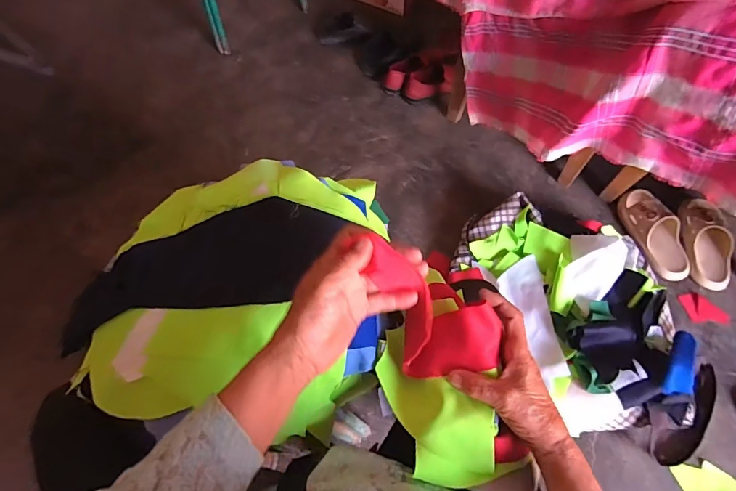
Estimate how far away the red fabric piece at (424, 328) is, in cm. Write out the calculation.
Opposite edges: (360, 272), (500, 361)
Real span ≈ 16.5 cm
Apparent span = sqrt((500 - 360)^2 + (361 - 272)^2) = 166 px
Focal length ≈ 410 px
Distance = focal length * real span / apparent span = 410 * 16.5 / 166 = 40.8 cm
